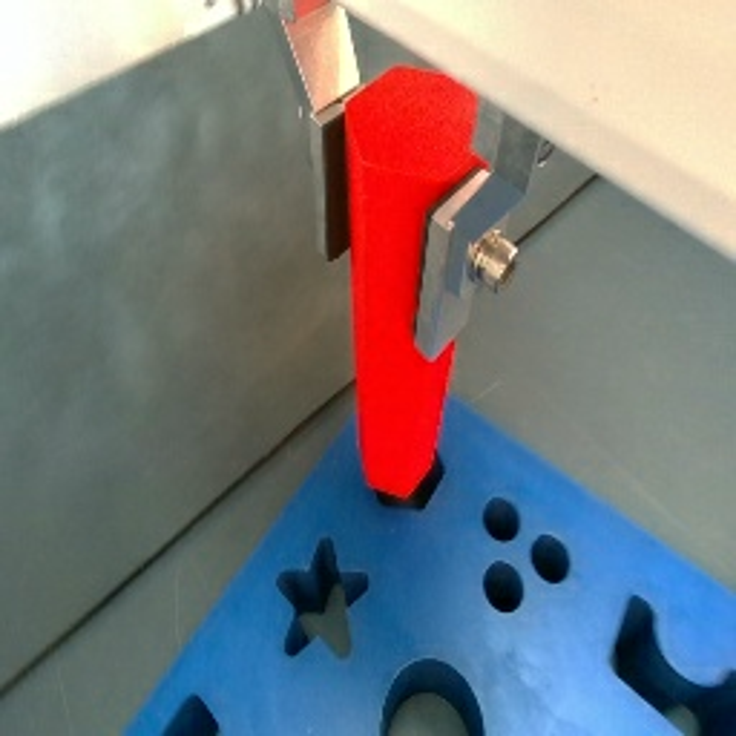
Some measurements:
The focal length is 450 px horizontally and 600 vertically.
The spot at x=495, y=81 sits 76 millimeters from the camera.
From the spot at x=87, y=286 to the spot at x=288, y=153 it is 145 millimeters.
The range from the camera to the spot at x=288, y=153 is 316 millimeters.
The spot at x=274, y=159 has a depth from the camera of 312 millimeters.
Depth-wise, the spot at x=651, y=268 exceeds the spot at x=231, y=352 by 81 millimeters.
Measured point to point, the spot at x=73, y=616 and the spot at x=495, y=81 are 310 millimeters apart.
